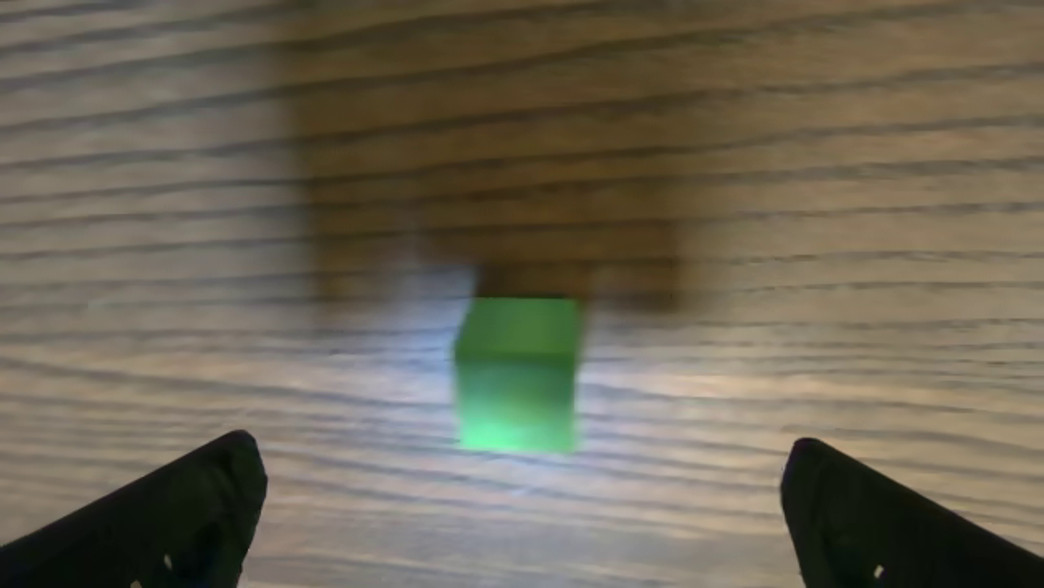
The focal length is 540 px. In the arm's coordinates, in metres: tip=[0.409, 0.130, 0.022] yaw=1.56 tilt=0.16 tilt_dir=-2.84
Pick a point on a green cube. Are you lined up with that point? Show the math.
Green cube: pixel (519, 374)
Spot straight below the gripper: (526, 412)
Gap right in the picture ≈ -0.002 m
Gap up in the picture ≈ 0.009 m
Picture right, in the arm's axes = (cos(yaw), sin(yaw)) = (cos(1.56), sin(1.56)) = (0.011, 1.000)
Picture up, in the arm's axes = (-sin(yaw), cos(yaw)) = (-1.000, 0.011)
Move = gap right × picture right + gap up × picture up = -0.002 × (0.011, 1.000) + 0.009 × (-1.000, 0.011) = (-0.009, -0.002) m
New position = tip + move = (0.409, 0.130) + (-0.009, -0.002) = (0.400, 0.128) m
Length of the move = √((-0.009)² + (-0.002)²) = 0.009 m
Lined up (within 0.02 m)? 0.009 < 0.02, so yes
